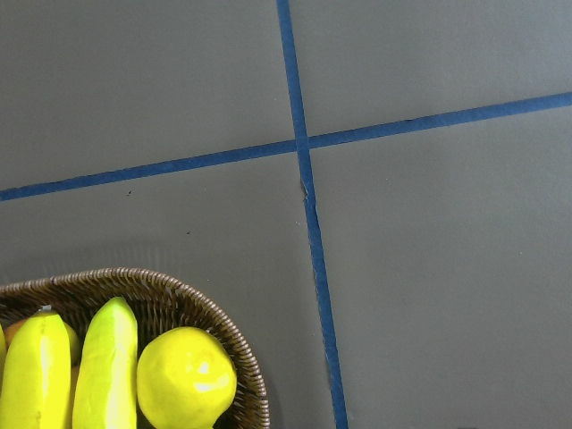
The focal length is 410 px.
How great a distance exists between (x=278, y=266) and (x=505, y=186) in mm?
193

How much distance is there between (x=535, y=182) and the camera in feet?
1.055

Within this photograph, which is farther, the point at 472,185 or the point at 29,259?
the point at 29,259

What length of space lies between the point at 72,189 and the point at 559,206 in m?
0.410

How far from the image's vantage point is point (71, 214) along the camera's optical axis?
377mm

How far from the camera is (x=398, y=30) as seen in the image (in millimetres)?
334

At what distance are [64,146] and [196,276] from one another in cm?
17.1

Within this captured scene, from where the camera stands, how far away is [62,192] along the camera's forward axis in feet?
1.241

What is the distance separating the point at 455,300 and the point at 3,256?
0.407m

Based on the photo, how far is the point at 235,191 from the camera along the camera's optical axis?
1.166ft

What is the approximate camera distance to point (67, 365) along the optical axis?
0.963 ft

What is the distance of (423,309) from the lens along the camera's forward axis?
1.100ft

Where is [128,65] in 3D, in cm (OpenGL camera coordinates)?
(-14.1, 13.1, -36.7)

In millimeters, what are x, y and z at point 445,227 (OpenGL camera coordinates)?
(127, -11, -332)

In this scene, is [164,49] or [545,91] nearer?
[545,91]

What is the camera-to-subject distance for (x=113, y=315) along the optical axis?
0.323 meters

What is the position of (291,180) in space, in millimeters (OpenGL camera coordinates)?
(4, 27, -348)

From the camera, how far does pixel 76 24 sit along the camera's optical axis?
0.374 meters

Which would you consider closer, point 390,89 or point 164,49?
point 390,89

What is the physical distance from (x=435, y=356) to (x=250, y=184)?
0.207 metres

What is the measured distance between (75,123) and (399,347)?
13.55 inches
